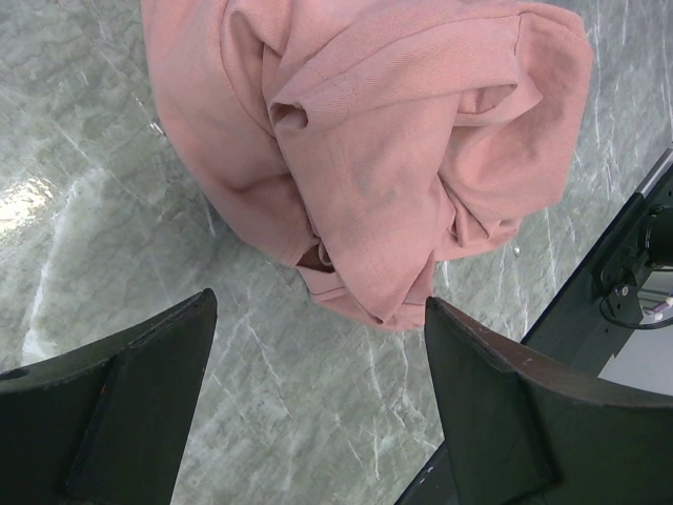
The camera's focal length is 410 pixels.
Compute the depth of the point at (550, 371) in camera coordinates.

approximately 3.2 inches

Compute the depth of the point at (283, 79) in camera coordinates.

approximately 6.5 inches

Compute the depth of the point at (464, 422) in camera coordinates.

approximately 4.1 inches

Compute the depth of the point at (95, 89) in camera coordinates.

approximately 7.7 inches

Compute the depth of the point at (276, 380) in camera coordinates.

approximately 10.1 inches

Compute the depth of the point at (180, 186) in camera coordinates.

approximately 8.6 inches

